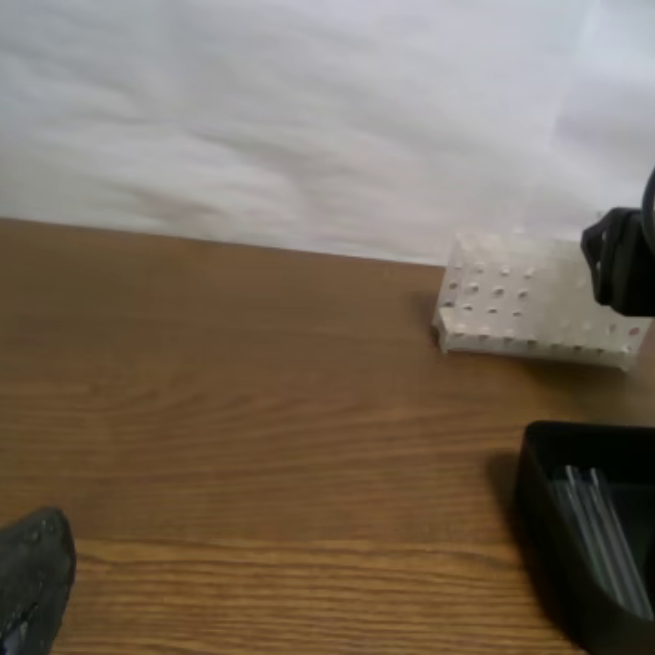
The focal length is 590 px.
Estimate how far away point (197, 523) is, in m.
0.313
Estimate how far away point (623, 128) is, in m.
0.613
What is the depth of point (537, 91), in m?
0.585
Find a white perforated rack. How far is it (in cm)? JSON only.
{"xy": [519, 310], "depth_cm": 49.5}
